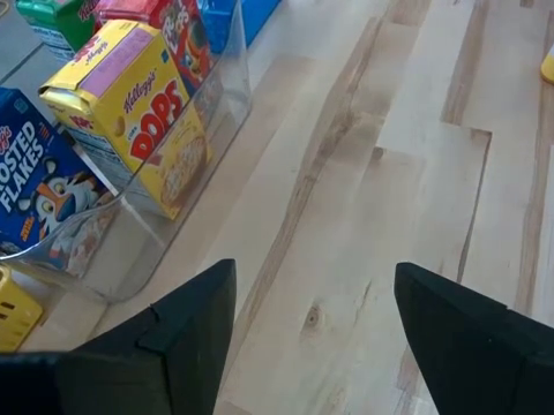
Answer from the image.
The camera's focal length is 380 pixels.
From the camera, how far is point column 142, row 29 (cm)? 22.4cm.
How far into the scene is point column 357, row 228, counting from the camera (cm)? 27.9cm.
What depth does the camera see point column 191, row 216 at (cm)? 30.5cm.
Identify whichever of point column 195, row 345 and point column 335, row 38 lies farther from the camera. Point column 335, row 38.
Are the camera and point column 435, row 355 separated by more than 4.3cm? (Y/N) Y.
At what distance from the camera does point column 343, row 278 appear (cm)? 26.0cm.
Point column 343, row 278 from point column 142, row 29, distance (cm)? 20.4cm.
Distance of point column 357, row 228 relative to point column 191, row 216 (cm)? 13.3cm.
